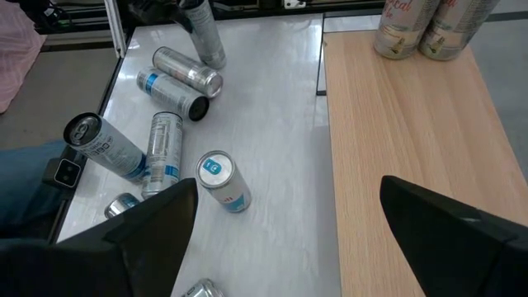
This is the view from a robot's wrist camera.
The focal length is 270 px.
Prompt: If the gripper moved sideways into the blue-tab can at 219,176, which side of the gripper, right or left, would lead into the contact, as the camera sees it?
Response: left

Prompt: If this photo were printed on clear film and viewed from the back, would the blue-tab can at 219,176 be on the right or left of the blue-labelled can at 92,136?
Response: left

